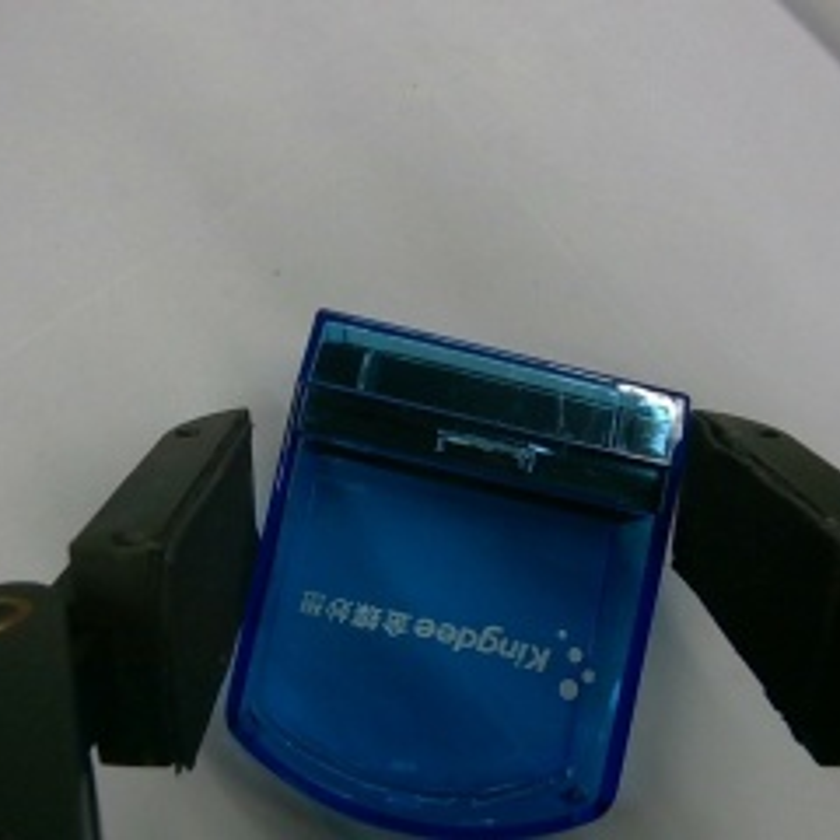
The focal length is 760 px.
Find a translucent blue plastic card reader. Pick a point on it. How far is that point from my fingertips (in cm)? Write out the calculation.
Where the fingertips would meet: at (465, 463), depth ≈ 11.2 cm
Translucent blue plastic card reader: at (439, 663), depth ≈ 8.5 cm
Ahead = object depth - fingertip depth = 8.5 - 11.2 = -2.7 cm
Right of the fingertips ≈ -0.5 cm
Down from the fingertips ≈ 2.1 cm
Straight-line distance = √(ahead² + right² + down²) = √((-2.7)² + (-0.5)² + 2.1²) = 3.5 cm
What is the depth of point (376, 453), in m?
0.100
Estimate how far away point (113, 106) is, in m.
0.129
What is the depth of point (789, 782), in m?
0.109
